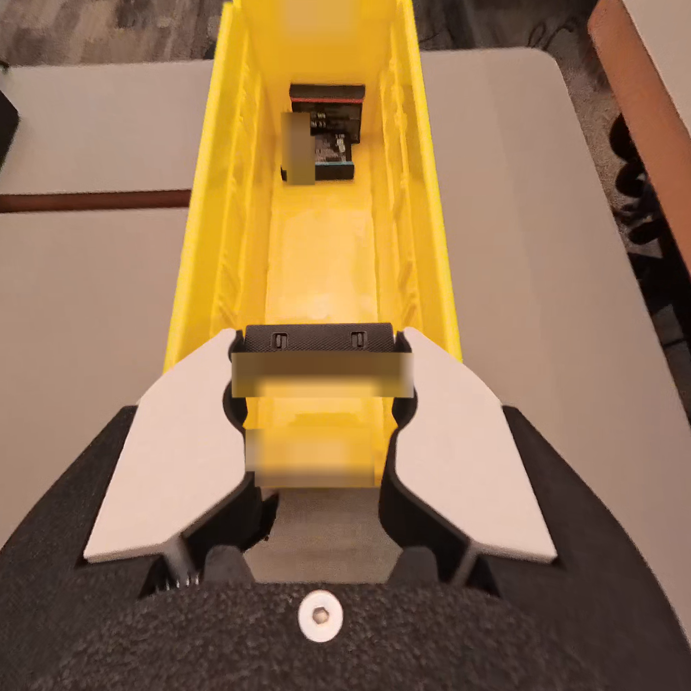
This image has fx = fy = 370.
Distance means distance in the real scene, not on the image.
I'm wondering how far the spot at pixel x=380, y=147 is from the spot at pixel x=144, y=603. About 12 inches.
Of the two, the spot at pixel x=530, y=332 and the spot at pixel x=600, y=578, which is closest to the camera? The spot at pixel x=600, y=578.
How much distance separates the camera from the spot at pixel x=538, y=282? About 11 inches.
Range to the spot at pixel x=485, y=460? About 3 inches.
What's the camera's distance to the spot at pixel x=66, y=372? About 9 inches.
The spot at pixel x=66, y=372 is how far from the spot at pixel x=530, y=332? About 12 inches.
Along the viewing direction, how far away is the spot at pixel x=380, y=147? About 11 inches.
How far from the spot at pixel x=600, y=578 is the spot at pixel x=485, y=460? About 1 inch.
